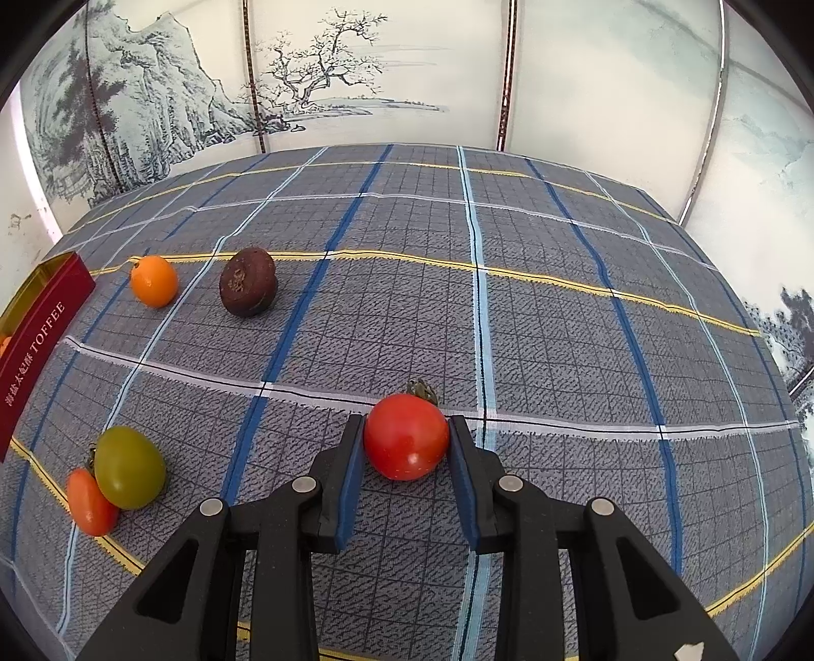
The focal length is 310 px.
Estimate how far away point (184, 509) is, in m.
0.099
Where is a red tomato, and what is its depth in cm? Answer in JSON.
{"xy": [405, 430], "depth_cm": 10.3}
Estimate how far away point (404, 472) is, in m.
0.102
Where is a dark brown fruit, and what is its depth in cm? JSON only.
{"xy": [247, 278], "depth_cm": 15.9}
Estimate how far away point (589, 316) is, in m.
0.174
